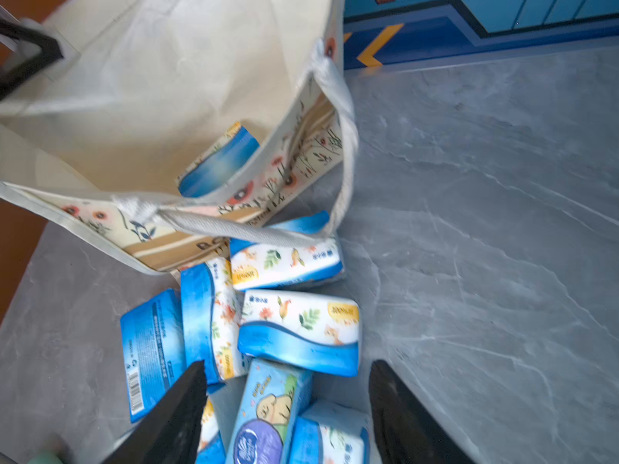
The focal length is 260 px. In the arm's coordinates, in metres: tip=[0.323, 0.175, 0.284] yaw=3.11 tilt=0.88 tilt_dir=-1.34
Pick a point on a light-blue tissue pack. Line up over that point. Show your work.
Light-blue tissue pack: pixel (276, 397)
Where the gripper would land: (344, 353)
Gap right in the picture ~ -0.066 m
Gap up in the picture ~ -0.037 m
Picture right, in the arm's axes = (cos(yaw), sin(yaw)) = (cos(3.11), sin(3.11)) = (-1.000, 0.032)
Picture up, in the arm's axes = (-sin(yaw), cos(yaw)) = (-0.032, -1.000)
Move = gap right * picture right + gap up * picture up = -0.066 * (-1.000, 0.032) + (-0.037) * (-0.032, -1.000) = (0.067, 0.035) m
Goal = tip + move = (0.323, 0.175) + (0.067, 0.035) = (0.390, 0.210) m
Length of the move = sqrt(0.067**2 + 0.035**2) = 0.076 m
Lined up before moving (within 0.02 m)? 0.076 >= 0.02, so no
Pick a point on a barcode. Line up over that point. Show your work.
Barcode: pixel (134, 385)
Where the gripper would land: (344, 353)
Gap right in the picture ~ -0.266 m
Gap up in the picture ~ -0.041 m
Picture right, in the arm's axes = (cos(yaw), sin(yaw)) = (cos(3.11), sin(3.11)) = (-1.000, 0.032)
Picture up, in the arm's axes = (-sin(yaw), cos(yaw)) = (-0.032, -1.000)
Move = gap right * picture right + gap up * picture up = -0.266 * (-1.000, 0.032) + (-0.041) * (-0.032, -1.000) = (0.267, 0.032) m
Goal = tip + move = (0.323, 0.175) + (0.267, 0.032) = (0.590, 0.207) m
Length of the move = sqrt(0.267**2 + 0.032**2) = 0.269 m
Lined up before moving (within 0.02 m)? 0.269 >= 0.02, so no
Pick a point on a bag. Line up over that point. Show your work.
Bag: pixel (170, 70)
Where the gripper would land: (344, 353)
Gap right in the picture ~ -0.188 m
Gap up in the picture ~ 0.309 m
Picture right, in the arm's axes = (cos(yaw), sin(yaw)) = (cos(3.11), sin(3.11)) = (-1.000, 0.032)
Picture up, in the arm's axes = (-sin(yaw), cos(yaw)) = (-0.032, -1.000)
Move = gap right * picture right + gap up * picture up = -0.188 * (-1.000, 0.032) + 0.309 * (-0.032, -1.000) = (0.178, -0.315) m
Goal = tip + move = (0.323, 0.175) + (0.178, -0.315) = (0.501, -0.140) m
Length of the move = sqrt(0.178**2 + (-0.315)**2) = 0.362 m
Lined up before moving (within 0.02 m)? 0.362 >= 0.02, so no
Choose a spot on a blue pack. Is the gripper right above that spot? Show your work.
Blue pack: pixel (153, 323)
Where the gripper would land: (344, 353)
Gap right in the picture ~ -0.255 m
Gap up in the picture ~ 0.029 m
Picture right, in the arm's axes = (cos(yaw), sin(yaw)) = (cos(3.11), sin(3.11)) = (-1.000, 0.032)
Picture up, in the arm's axes = (-sin(yaw), cos(yaw)) = (-0.032, -1.000)
Move = gap right * picture right + gap up * picture up = -0.255 * (-1.000, 0.032) + 0.029 * (-0.032, -1.000) = (0.254, -0.037) m
Goal = tip + move = (0.323, 0.175) + (0.254, -0.037) = (0.577, 0.138) m
Length of the move = sqrt(0.254**2 + (-0.037)**2) = 0.257 m
Lined up (within 0.02 m)? 0.257 >= 0.02, so no
